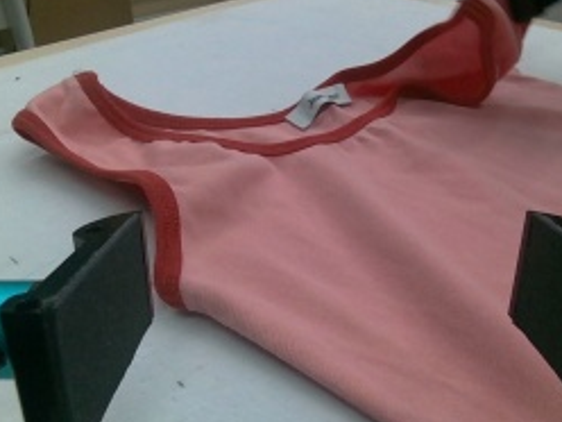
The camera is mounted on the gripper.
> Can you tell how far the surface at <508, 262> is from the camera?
0.199 m
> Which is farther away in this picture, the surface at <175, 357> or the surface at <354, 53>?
the surface at <354, 53>
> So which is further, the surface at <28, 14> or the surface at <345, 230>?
the surface at <28, 14>
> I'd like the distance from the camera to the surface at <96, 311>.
0.082 m
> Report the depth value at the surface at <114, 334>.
0.089 m
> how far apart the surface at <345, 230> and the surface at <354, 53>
0.256 m
